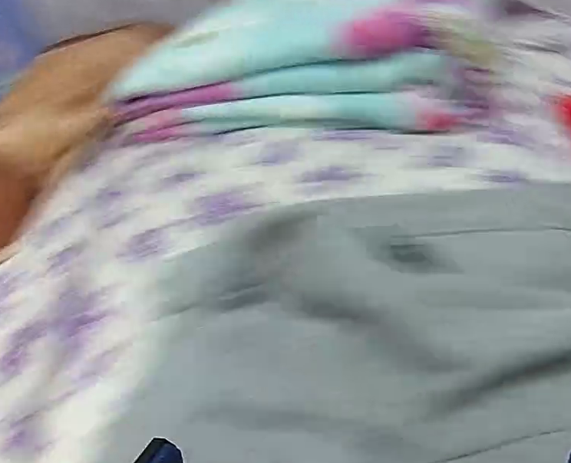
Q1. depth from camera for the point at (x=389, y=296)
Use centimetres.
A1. 22.2

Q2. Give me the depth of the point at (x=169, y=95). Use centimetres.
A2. 52.7

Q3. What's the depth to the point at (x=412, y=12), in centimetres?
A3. 42.7

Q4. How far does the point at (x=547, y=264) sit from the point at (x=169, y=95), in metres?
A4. 0.440

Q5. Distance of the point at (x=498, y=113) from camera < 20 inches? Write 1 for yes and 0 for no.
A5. 1

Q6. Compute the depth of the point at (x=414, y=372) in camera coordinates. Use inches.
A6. 8.0

